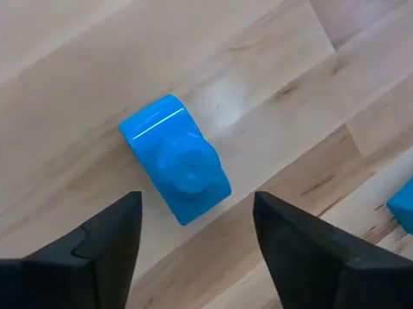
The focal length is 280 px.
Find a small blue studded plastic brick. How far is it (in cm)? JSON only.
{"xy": [175, 159], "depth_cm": 12.4}
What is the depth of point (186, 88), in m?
0.166
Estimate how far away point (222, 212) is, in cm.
17.6
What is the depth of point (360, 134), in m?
0.189
